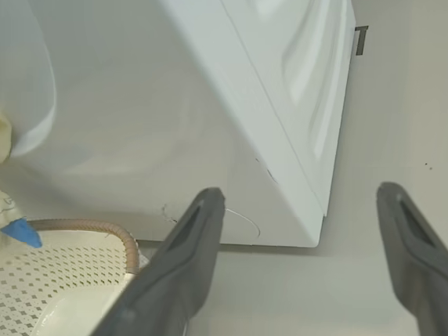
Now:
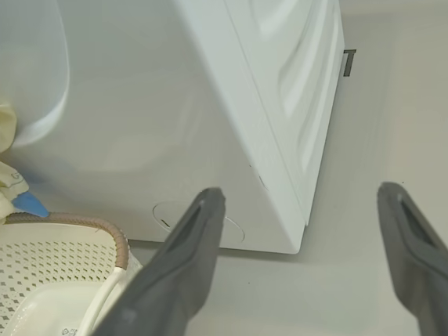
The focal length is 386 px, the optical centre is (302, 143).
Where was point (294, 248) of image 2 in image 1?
[313, 241]
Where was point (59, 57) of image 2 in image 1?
[40, 58]
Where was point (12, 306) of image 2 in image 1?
[36, 313]
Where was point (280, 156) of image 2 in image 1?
[289, 146]
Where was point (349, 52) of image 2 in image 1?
[361, 29]
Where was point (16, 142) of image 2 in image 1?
[13, 150]
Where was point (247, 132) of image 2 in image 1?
[249, 124]
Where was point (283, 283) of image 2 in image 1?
[305, 278]
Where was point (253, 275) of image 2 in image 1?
[273, 271]
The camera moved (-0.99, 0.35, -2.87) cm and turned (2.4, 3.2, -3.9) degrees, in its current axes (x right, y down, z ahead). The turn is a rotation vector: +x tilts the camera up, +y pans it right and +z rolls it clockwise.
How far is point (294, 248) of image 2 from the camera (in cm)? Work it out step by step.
Match in image 1: (313, 241)
Lens distortion: small
With the camera's turn undone = (313, 241) rotated by (-2.4, -3.2, 3.9) degrees = (284, 258)
Disparity in x = 284 - 294 = -10 px
Pixels from centre = 284 - 302 = -18 px
Depth = (focal length * move right - pixels from centre * move ahead) / disparity = (386 * (-0.99) - (-18) * (-2.87)) / (-10) = (-382.14 - 51.66) / (-10) = -433.8 / (-10) = 43.4 cm
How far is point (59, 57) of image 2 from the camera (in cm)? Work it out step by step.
Match in image 1: (40, 58)
Lens distortion: too large to triangulate
Depth by eye: about 27.3 cm
